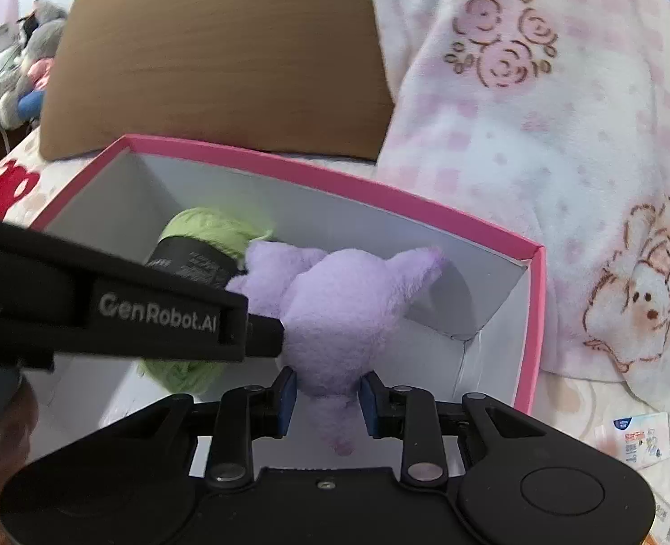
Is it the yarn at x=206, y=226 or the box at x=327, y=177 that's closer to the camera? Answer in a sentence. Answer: Comparing the yarn at x=206, y=226 with the box at x=327, y=177, the nearer to the camera is the box.
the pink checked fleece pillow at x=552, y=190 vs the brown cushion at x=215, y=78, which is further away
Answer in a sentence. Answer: Of the two, the pink checked fleece pillow at x=552, y=190 and the brown cushion at x=215, y=78, the farther is the brown cushion.
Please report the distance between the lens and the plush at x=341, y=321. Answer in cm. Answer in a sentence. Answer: Looking through the camera, the plush at x=341, y=321 is about 12.7 cm away.
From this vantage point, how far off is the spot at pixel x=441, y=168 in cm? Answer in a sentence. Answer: The distance from the camera to the spot at pixel x=441, y=168 comes out to 18.9 cm.
